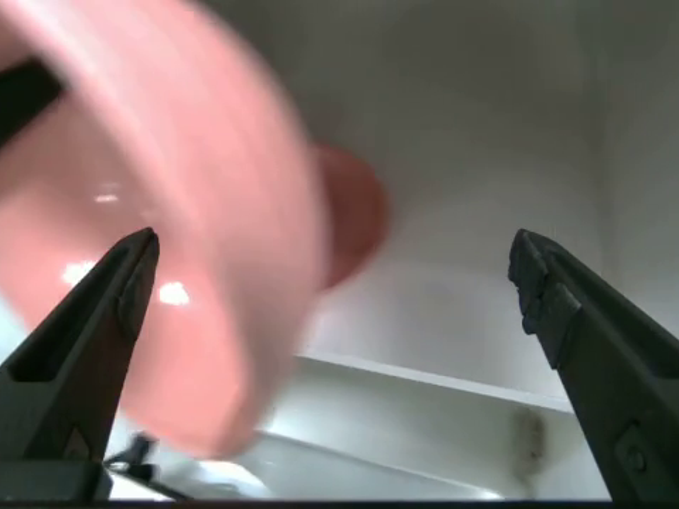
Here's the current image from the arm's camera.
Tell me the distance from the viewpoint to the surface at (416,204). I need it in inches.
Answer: 14.3 in
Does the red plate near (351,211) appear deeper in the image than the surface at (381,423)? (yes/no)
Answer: no
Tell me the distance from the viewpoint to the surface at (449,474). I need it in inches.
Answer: 20.3 in
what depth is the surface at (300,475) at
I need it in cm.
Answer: 63.5 cm
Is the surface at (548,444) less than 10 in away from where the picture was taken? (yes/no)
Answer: no
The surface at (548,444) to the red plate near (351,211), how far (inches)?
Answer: 10.2 in
